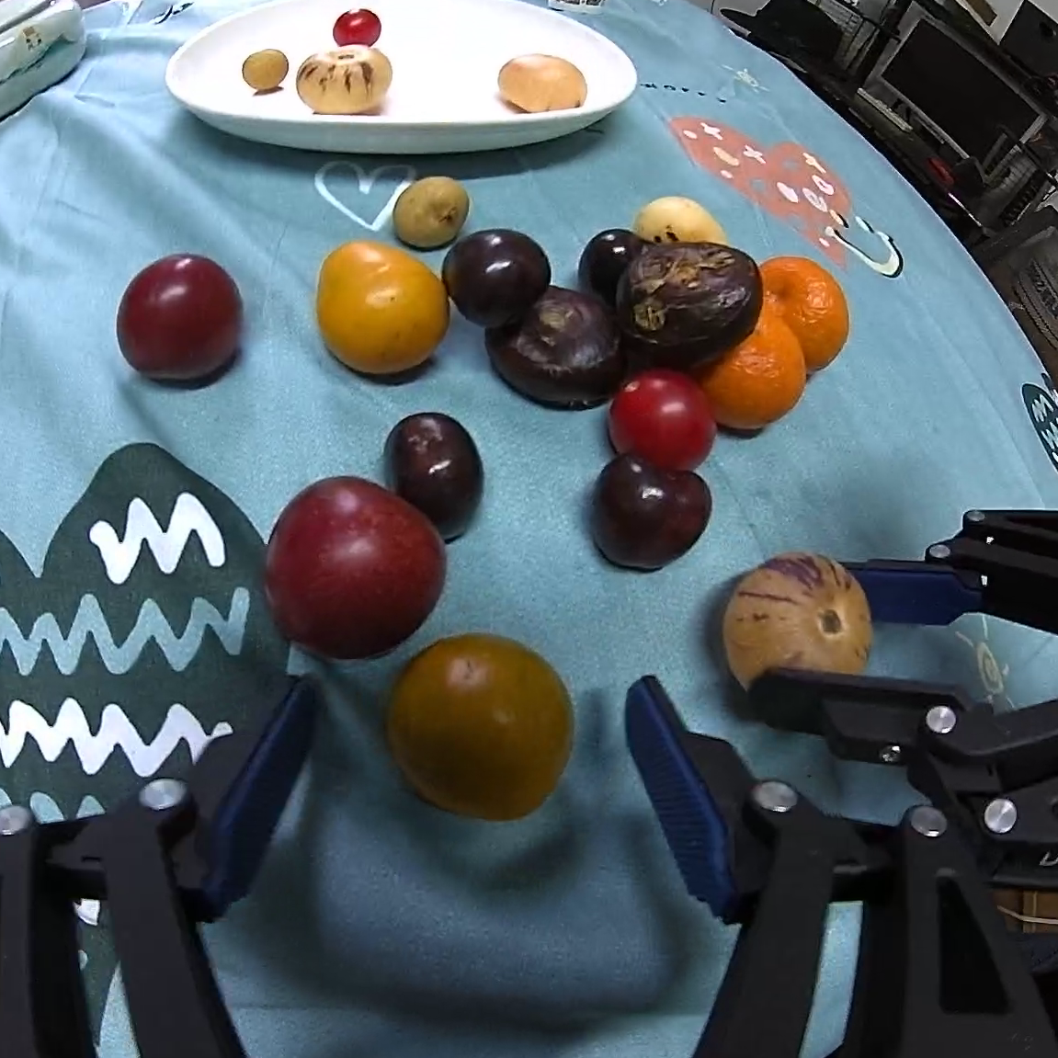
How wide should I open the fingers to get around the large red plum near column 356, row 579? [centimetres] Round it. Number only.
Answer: 4
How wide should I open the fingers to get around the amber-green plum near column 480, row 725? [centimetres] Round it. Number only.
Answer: 4
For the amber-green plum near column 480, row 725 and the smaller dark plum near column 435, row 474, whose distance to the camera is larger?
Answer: smaller dark plum
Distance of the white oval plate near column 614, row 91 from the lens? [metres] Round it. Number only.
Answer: 0.22
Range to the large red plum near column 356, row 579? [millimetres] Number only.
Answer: 108
